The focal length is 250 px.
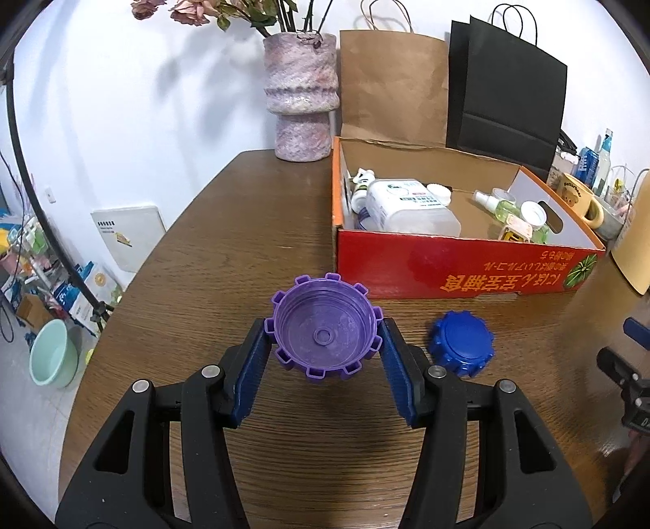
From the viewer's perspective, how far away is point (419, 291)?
189 millimetres

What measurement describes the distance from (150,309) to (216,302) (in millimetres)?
71

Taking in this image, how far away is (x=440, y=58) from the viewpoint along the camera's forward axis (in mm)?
305

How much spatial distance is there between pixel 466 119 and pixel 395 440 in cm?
45.6

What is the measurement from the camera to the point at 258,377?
8.5 cm

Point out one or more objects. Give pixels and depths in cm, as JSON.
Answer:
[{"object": "counter", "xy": [228, 252], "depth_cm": 24.6}, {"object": "vase", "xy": [301, 94], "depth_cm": 33.0}, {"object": "purple cap", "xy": [324, 335], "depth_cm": 11.5}]

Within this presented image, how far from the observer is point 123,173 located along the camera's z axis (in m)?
0.56

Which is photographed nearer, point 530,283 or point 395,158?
point 530,283

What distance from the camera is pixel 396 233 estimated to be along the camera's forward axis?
15.0 centimetres

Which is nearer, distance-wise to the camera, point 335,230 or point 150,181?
point 335,230

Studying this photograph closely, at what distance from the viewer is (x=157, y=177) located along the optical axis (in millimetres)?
573

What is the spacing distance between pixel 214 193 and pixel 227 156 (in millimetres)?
243

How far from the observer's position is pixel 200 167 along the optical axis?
21.75 inches

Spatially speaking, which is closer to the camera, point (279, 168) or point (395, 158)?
point (395, 158)

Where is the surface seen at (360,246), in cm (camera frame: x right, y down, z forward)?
(2.4, -0.7, 15.9)

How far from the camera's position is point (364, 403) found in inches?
5.39

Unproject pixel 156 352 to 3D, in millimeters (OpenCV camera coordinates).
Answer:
(-133, 75, 157)

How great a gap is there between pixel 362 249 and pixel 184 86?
0.57 meters
